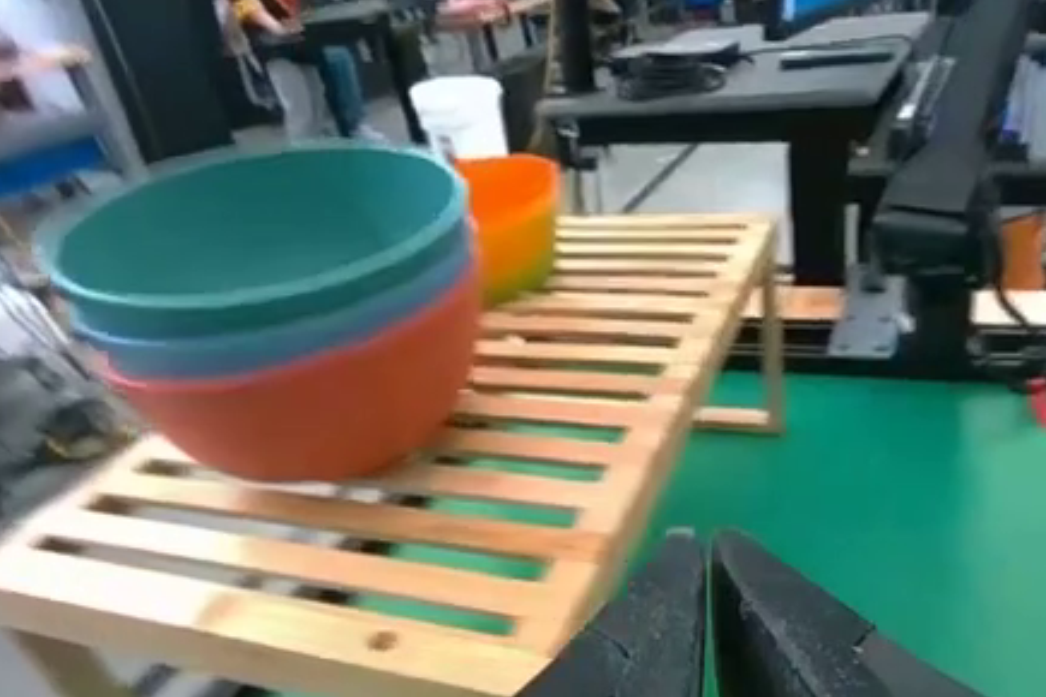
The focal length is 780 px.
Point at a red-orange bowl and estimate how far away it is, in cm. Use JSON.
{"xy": [321, 419], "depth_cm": 26.5}
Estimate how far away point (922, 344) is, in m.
0.626
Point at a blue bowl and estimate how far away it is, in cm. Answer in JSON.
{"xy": [207, 356], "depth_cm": 24.1}
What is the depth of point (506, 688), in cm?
22.2
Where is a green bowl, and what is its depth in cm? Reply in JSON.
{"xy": [246, 241], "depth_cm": 32.6}
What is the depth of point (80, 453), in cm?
239.6
